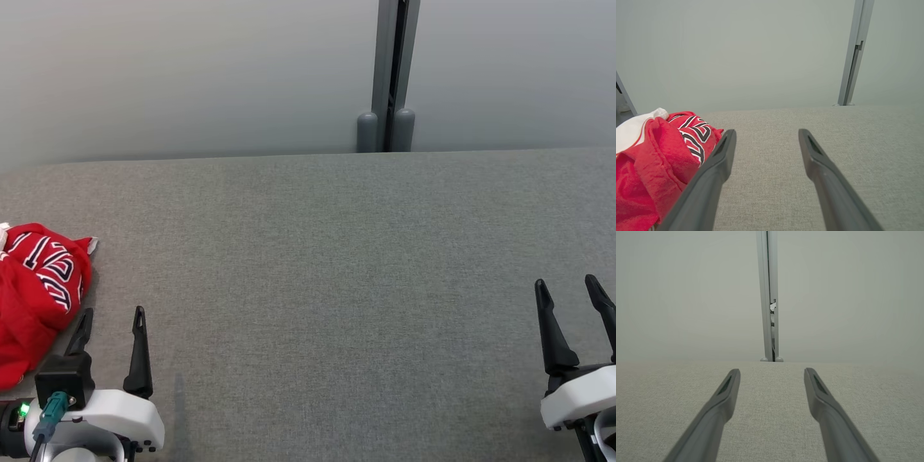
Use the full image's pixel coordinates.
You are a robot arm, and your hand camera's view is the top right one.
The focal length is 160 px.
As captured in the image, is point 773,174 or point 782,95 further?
point 782,95

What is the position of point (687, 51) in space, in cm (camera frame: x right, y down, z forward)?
(-32.6, -25.4, 62.8)

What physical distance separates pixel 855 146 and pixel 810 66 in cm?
45.9

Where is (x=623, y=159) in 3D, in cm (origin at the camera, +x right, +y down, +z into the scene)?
(-15.5, 4.6, 15.9)

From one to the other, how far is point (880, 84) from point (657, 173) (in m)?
0.834

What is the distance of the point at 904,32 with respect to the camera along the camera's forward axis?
0.585 metres

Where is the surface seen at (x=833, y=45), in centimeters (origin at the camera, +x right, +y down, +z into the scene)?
(24.6, -27.4, 61.4)

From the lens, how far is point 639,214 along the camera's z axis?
15.0cm

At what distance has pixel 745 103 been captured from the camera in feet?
2.406

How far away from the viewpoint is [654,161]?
0.492 ft

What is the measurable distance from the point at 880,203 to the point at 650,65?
2.804 ft

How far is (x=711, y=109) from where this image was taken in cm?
74.3

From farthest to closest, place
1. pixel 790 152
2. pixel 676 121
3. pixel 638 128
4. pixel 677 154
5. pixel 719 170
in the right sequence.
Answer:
1. pixel 790 152
2. pixel 676 121
3. pixel 638 128
4. pixel 677 154
5. pixel 719 170

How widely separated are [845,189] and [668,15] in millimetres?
753

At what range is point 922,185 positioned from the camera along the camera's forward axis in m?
0.195

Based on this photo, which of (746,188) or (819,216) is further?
(746,188)

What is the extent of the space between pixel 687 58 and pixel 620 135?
531 mm

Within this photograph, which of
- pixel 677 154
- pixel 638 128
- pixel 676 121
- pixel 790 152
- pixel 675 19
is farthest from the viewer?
pixel 675 19

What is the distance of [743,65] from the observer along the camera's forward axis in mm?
652

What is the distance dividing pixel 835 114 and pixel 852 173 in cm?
19.4

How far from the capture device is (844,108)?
425 mm

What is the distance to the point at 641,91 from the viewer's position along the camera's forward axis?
0.713 m
